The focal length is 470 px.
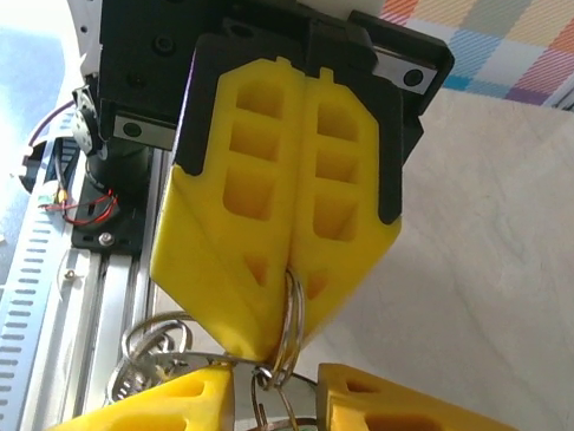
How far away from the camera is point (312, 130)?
0.101m

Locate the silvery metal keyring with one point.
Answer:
(291, 301)

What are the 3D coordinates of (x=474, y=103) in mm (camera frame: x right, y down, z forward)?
(313, -188, 787)

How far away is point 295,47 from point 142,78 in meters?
0.045

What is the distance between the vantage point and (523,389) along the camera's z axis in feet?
1.686

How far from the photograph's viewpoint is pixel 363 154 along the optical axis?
0.336 ft

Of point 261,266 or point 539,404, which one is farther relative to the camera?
point 539,404

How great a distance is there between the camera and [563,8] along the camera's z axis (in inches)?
29.31

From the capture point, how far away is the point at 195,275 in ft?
0.293

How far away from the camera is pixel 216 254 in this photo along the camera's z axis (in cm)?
8.5

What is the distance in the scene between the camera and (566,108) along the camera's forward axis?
35.26 inches

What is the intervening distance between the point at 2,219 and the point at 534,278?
629 mm

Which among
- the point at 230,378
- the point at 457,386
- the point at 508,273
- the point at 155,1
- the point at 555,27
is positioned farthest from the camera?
the point at 555,27

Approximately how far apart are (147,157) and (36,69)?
218mm

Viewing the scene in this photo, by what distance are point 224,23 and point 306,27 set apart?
22 millimetres

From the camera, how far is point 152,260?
0.318ft

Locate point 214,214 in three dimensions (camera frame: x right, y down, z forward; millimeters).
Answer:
(-14, 0, 86)

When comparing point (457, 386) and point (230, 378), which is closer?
point (230, 378)
